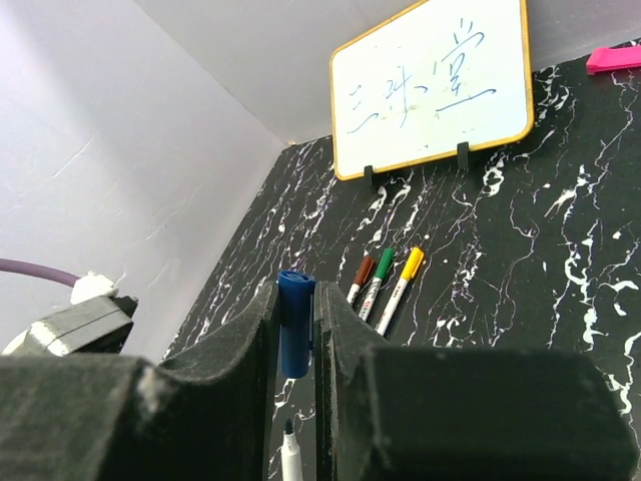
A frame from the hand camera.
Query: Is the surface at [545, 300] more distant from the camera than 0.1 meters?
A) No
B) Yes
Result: B
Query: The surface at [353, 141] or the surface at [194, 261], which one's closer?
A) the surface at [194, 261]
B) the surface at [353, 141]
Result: B
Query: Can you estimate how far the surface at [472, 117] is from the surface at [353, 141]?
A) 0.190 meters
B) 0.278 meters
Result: A
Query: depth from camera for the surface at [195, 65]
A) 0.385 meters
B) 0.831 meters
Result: B
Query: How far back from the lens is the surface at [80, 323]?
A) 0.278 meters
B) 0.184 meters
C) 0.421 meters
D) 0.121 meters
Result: B
